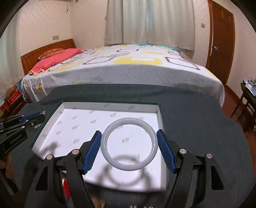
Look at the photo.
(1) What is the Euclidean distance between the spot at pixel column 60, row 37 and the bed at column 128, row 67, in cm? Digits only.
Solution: 204.3
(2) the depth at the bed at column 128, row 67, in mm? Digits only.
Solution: 431
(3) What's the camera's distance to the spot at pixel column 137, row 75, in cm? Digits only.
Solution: 43.7
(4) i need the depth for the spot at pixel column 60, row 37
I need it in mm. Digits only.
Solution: 1244
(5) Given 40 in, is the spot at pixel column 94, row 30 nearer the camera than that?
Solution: No.
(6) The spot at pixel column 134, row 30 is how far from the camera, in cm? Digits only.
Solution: 130.1
